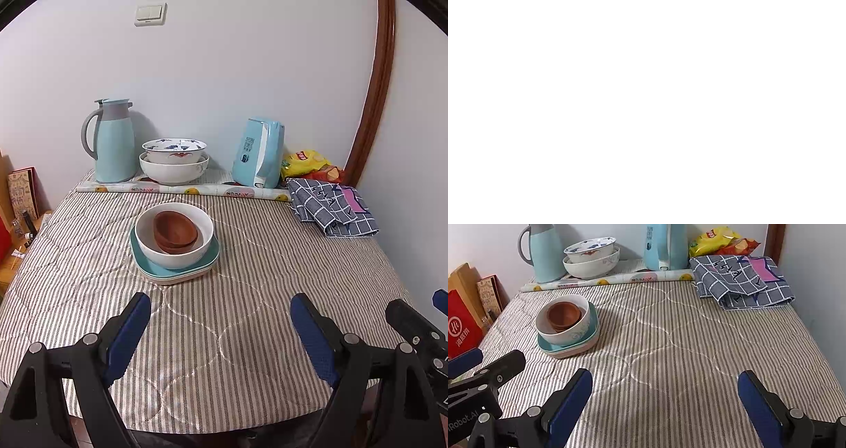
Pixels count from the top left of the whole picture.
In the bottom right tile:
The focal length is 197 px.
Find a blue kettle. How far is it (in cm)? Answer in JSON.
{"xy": [665, 237], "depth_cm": 48.6}
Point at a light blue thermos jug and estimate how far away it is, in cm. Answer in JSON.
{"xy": [543, 250], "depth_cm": 54.2}
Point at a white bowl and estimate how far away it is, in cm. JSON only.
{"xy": [567, 337], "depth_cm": 32.7}
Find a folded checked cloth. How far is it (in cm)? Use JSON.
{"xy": [741, 282], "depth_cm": 50.0}
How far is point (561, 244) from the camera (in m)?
0.661
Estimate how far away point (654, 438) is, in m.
0.245
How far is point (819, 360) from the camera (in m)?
0.328
